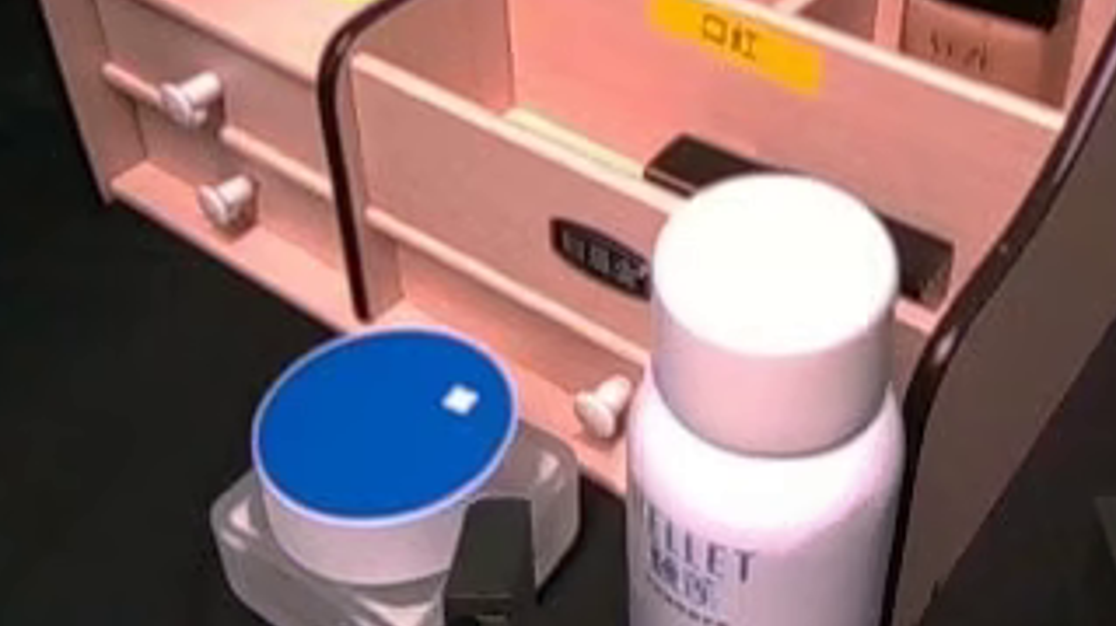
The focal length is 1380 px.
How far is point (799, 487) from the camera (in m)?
0.200
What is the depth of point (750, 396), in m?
0.191
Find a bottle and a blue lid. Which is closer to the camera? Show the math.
Bottle: at (767, 424), depth ≈ 19.4 cm
Blue lid: at (393, 421), depth ≈ 28.2 cm
Compare the depths: 19.4 < 28.2
Answer: bottle
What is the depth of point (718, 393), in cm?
19.3
